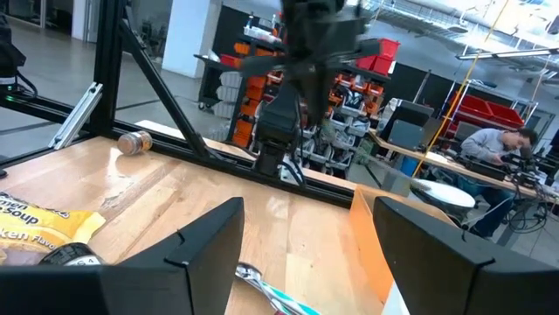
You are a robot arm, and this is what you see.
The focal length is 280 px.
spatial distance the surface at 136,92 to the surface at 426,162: 137.2 inches
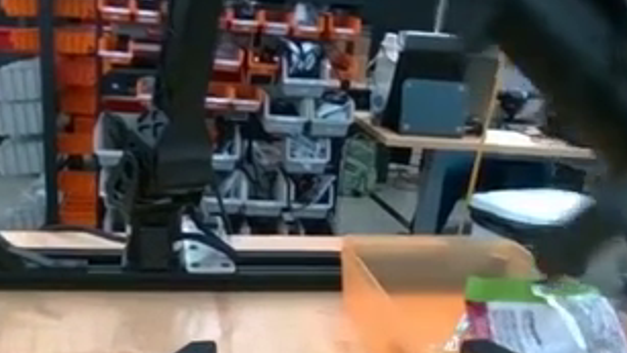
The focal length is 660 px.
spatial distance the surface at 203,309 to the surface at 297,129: 64.9 inches
